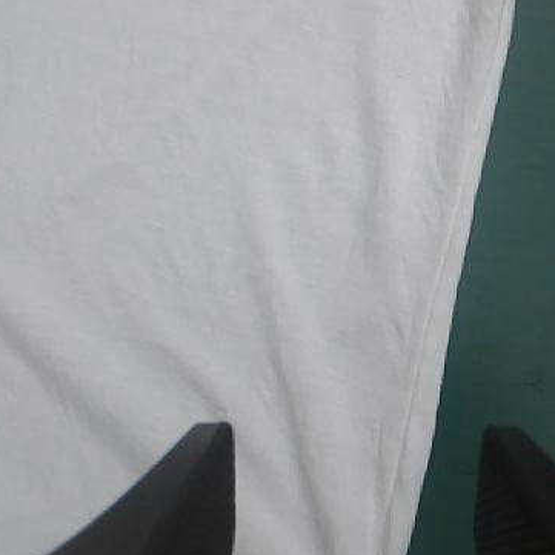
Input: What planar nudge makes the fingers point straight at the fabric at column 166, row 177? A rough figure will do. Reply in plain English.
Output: 76 millimeters left and 2 millimeters up, then it's aligned.
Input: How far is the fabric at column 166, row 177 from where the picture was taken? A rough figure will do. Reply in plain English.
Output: About 311 millimeters from the camera.
